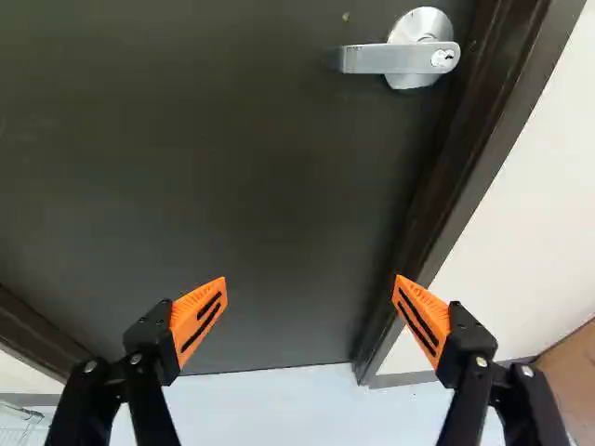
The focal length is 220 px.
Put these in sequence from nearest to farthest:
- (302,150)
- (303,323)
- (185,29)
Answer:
(185,29)
(302,150)
(303,323)

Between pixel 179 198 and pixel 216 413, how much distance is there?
78.8cm

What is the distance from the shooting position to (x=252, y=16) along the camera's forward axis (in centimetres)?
24.2

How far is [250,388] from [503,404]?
923 mm

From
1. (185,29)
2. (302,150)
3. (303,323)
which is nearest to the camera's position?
(185,29)

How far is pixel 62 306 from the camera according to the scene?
1.820 feet

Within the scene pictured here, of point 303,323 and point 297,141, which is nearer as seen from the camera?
point 297,141

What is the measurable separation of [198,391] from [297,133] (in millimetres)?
959

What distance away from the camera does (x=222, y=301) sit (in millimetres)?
182

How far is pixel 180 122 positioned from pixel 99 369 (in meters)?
0.310

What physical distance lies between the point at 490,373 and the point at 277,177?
338mm

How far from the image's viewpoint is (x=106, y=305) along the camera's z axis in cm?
56.7

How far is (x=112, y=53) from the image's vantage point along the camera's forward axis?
0.251 metres

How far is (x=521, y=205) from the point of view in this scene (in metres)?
0.366

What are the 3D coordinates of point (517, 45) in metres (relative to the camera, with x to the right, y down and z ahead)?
(0.217, -0.192, 0.215)

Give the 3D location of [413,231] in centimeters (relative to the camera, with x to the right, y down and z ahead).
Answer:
(20.3, -0.1, 41.7)

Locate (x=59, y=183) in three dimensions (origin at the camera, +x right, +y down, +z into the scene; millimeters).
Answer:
(-406, -81, 352)

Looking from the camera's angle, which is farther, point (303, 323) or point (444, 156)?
point (303, 323)

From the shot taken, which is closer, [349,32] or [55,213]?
[349,32]

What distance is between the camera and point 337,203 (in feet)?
1.346

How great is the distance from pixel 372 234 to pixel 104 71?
0.483m

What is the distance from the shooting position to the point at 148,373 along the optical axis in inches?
3.83

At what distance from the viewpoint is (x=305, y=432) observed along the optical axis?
2.366 ft
